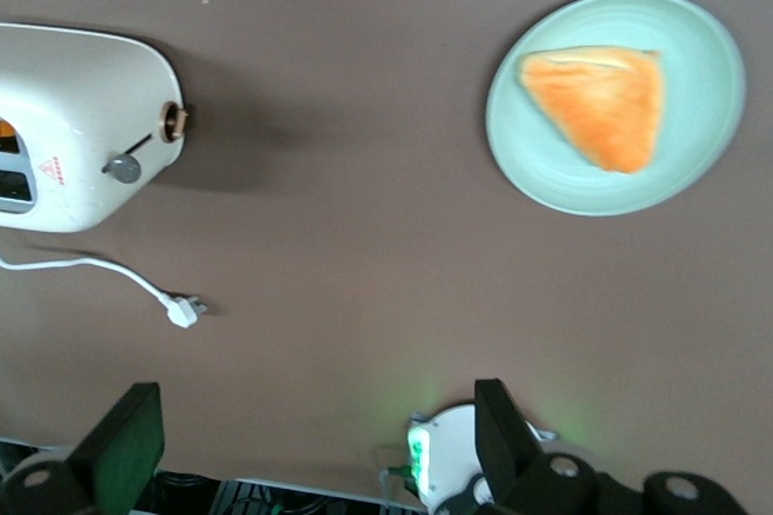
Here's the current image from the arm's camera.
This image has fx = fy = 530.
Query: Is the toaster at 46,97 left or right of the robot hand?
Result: Left.
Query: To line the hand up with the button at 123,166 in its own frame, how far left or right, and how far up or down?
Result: 0.169 m left, 0.042 m up.
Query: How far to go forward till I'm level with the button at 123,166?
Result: ~0.256 m.
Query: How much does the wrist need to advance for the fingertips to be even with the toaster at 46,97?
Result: ~0.239 m.
